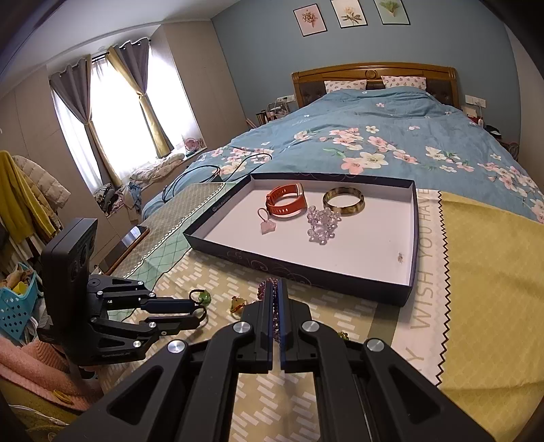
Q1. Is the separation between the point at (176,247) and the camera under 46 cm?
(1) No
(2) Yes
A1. 2

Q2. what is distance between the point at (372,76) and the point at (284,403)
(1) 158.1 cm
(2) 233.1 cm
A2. 2

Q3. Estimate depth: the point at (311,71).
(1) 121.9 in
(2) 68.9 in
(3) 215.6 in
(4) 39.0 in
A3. 2

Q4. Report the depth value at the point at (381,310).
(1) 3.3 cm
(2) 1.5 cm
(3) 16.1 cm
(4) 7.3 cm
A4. 3

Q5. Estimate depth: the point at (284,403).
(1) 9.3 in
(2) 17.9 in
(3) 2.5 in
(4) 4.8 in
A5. 4

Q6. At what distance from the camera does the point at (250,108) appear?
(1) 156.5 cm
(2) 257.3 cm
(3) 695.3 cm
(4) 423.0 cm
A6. 2

